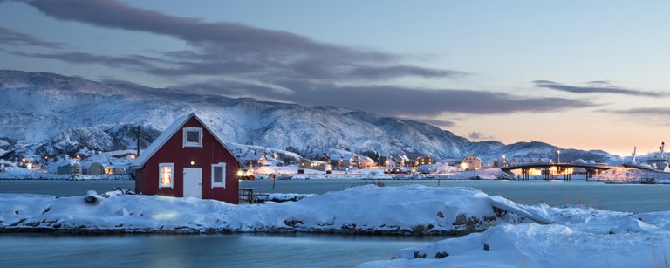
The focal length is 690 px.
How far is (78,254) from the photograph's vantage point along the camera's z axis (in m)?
27.4

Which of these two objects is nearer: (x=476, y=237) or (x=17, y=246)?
(x=476, y=237)

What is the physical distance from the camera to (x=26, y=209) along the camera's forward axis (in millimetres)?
38531

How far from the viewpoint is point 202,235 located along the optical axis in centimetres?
3519

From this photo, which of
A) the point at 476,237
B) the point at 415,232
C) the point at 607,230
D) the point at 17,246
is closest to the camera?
the point at 476,237

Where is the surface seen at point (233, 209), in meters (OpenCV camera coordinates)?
(-5.81, 4.29, 39.41)

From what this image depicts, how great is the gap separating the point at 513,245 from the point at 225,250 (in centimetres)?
1478

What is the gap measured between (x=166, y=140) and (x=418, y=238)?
1990 cm

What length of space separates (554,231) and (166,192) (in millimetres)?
31079

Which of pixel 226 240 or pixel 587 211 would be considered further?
pixel 587 211

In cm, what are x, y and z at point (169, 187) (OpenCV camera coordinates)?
(-1099, 354, 4581)

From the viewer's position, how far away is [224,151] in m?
47.5

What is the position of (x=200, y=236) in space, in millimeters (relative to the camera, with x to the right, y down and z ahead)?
(-6801, 5150, 34781)

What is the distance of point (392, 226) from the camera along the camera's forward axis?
35.8 m

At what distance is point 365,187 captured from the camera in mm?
44500

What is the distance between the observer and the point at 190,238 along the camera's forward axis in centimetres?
3347

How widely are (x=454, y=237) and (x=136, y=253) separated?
50.1 ft

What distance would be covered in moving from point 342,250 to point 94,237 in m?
13.4

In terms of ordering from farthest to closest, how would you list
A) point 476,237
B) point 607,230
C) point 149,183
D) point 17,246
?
point 149,183 > point 17,246 > point 607,230 > point 476,237

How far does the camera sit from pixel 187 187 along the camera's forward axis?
46094 millimetres

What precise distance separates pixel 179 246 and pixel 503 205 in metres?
17.2

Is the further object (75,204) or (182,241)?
(75,204)

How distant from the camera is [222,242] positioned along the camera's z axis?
32.1 metres
